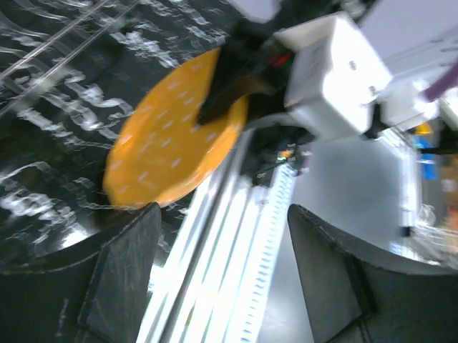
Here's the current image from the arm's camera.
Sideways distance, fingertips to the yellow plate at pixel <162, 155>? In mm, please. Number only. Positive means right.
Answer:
-68
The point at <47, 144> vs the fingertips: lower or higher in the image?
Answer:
higher
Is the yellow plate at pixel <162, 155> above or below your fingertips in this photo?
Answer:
above
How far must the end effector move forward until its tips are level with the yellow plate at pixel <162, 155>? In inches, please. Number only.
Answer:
4.7
